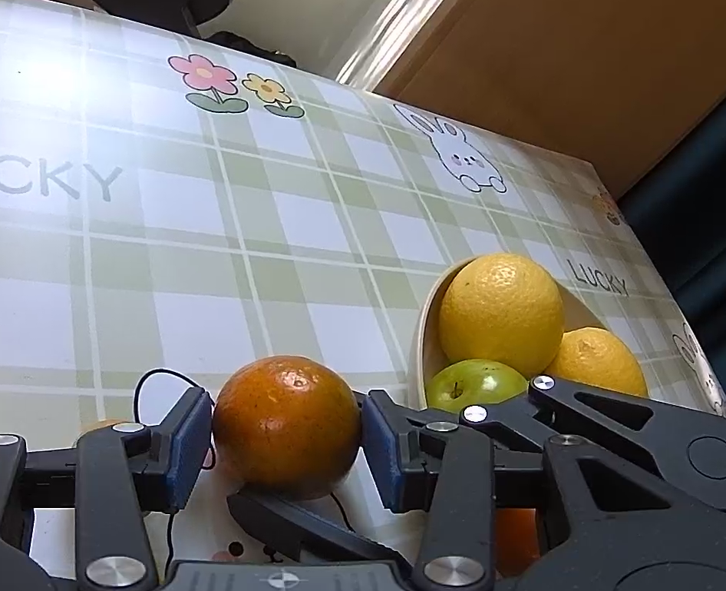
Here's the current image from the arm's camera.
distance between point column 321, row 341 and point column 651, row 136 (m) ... 0.56
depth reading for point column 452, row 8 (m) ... 0.53
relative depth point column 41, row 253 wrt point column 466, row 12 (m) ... -0.36
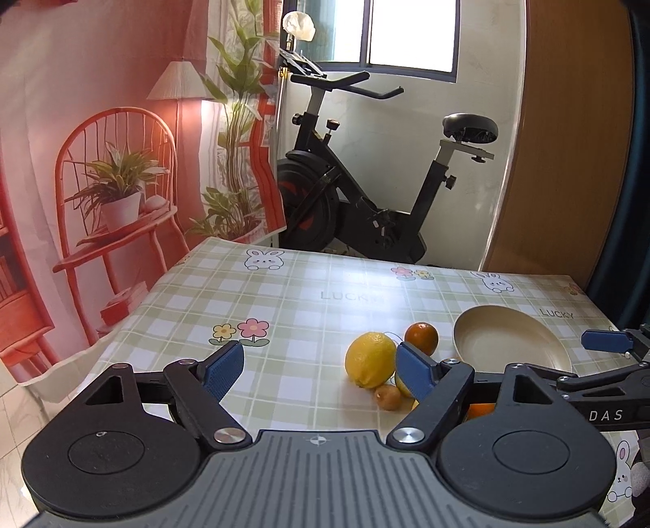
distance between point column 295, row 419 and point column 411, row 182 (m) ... 1.31
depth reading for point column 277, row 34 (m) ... 0.91
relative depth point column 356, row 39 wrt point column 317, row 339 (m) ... 0.85
